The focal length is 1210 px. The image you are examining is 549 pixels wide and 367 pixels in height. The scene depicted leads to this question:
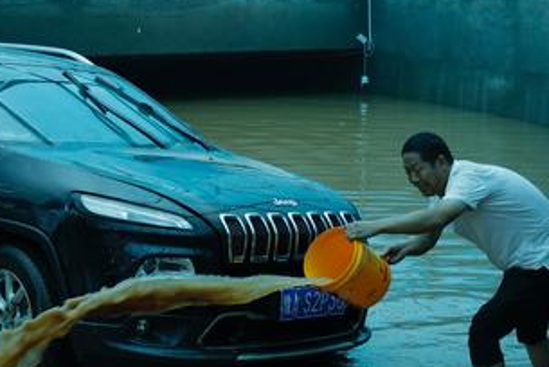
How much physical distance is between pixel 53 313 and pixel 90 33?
62.8ft

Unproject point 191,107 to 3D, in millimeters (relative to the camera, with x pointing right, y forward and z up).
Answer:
(-1589, 23284, 1462)

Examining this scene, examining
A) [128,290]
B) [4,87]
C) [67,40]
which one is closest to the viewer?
[128,290]

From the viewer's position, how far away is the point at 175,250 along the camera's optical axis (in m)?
5.93

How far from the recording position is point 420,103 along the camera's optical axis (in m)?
24.1

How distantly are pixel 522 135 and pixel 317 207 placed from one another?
1265 centimetres

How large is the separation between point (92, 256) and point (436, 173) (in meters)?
1.78

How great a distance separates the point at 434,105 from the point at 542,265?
17.7 metres

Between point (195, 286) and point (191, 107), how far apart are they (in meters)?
17.9

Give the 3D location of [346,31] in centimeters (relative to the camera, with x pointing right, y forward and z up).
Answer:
(152, 2620, 323)

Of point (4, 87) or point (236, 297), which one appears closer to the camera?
point (236, 297)

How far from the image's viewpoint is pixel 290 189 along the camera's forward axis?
6683 millimetres

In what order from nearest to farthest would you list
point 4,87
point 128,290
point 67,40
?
point 128,290 → point 4,87 → point 67,40

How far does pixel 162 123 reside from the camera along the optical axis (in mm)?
7646

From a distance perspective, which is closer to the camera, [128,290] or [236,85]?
[128,290]

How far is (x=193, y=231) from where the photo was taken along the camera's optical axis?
5.96m

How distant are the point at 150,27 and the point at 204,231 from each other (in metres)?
19.0

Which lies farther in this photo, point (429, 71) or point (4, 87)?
point (429, 71)

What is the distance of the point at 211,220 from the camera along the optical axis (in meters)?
6.02

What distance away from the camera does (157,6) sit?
80.6 feet

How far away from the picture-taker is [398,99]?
81.5 ft

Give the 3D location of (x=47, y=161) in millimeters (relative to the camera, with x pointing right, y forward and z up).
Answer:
(-1192, 6335, 120)

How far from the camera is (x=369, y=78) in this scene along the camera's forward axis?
26131 mm
